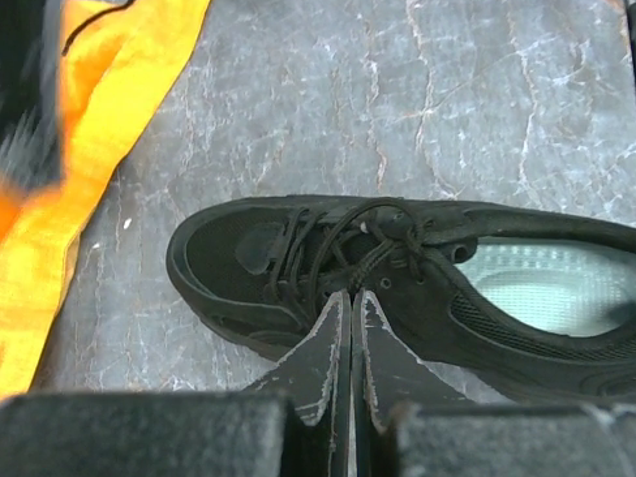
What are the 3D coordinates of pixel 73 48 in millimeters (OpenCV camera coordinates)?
(-183, -142, 397)

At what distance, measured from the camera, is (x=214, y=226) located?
289 millimetres

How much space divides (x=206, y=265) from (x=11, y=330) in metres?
0.15

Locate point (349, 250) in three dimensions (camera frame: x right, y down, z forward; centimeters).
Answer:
(1.4, 0.5, 22.7)

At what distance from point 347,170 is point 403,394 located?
284 millimetres

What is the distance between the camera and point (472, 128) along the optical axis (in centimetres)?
34.1

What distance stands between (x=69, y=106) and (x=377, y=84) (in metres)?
0.23

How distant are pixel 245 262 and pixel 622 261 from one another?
18.1 cm

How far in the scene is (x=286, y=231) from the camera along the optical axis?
10.15 inches

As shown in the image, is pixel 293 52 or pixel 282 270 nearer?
pixel 282 270

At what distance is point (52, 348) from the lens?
0.36 metres

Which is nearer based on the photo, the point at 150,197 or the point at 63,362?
the point at 63,362

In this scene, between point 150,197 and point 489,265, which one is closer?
point 489,265

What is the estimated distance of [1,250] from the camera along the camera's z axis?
0.36m

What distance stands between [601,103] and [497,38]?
0.298 feet

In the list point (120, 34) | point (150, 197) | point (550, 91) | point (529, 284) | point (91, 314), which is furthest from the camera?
point (120, 34)

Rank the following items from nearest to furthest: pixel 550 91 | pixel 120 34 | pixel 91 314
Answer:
pixel 550 91 < pixel 91 314 < pixel 120 34

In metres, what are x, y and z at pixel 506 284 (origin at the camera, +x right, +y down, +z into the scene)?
(0.094, 0.023, 0.247)

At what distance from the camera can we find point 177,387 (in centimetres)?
32.4

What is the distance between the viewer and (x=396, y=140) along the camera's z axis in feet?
1.16

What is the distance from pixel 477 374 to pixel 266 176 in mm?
202

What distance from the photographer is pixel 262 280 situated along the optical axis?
25.3 cm

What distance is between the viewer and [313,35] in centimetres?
41.2
